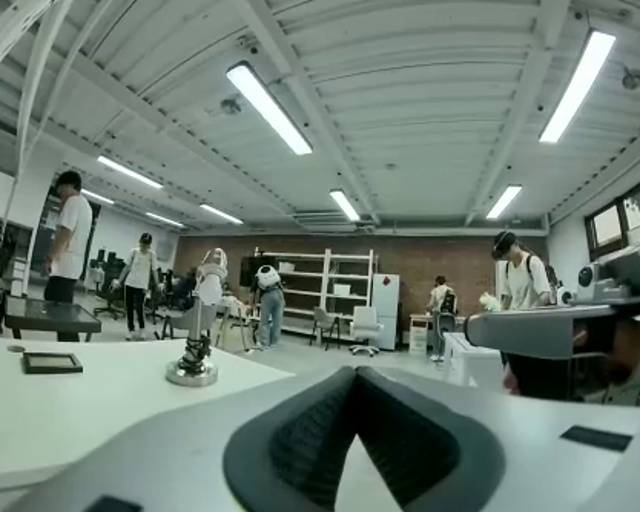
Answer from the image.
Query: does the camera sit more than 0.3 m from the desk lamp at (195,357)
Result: Yes
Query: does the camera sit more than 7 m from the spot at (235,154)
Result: No
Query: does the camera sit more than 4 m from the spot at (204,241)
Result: Yes
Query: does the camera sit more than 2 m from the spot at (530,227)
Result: Yes
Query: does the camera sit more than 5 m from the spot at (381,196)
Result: No
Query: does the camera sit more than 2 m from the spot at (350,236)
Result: Yes
